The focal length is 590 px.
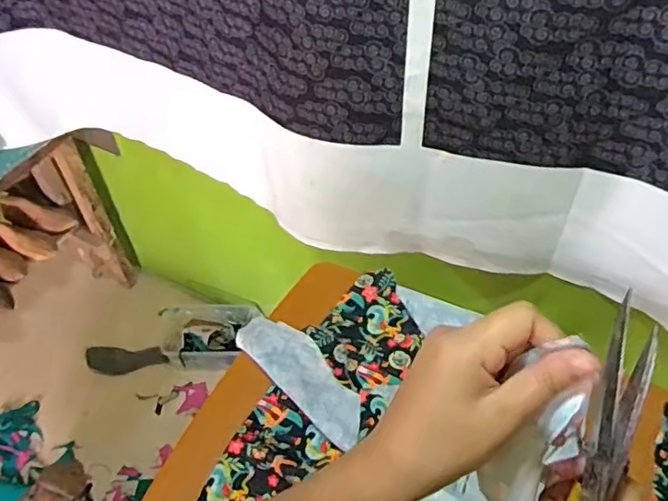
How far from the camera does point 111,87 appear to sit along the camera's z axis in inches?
55.83

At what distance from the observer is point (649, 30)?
62.8 cm

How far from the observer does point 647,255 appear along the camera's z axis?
83.5 cm

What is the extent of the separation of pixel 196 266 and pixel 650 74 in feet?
3.850

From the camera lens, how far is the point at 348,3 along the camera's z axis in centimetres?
69.2

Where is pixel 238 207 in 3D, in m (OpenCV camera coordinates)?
(-0.246, -0.109, 1.491)

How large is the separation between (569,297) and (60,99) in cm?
115.4

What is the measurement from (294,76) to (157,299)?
3.156 ft

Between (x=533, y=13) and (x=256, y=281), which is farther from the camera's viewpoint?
(x=256, y=281)

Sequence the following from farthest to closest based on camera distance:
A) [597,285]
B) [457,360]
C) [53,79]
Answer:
[53,79]
[597,285]
[457,360]

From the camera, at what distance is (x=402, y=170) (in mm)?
863

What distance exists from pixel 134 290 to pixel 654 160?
1326 mm

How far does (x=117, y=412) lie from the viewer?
143.2 centimetres

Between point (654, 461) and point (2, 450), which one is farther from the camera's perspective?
point (2, 450)

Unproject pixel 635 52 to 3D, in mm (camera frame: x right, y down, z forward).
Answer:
(327, -215, 650)

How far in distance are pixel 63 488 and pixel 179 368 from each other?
448mm

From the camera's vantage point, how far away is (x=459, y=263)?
0.970 m

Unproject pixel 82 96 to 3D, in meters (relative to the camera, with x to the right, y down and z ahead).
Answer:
(-0.596, -0.365, 1.371)

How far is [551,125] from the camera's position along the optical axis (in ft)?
2.435

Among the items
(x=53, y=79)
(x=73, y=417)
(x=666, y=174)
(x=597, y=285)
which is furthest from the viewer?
(x=73, y=417)

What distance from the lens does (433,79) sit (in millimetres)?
746

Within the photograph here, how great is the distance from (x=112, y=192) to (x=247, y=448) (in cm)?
96.7

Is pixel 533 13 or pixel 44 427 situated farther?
pixel 44 427
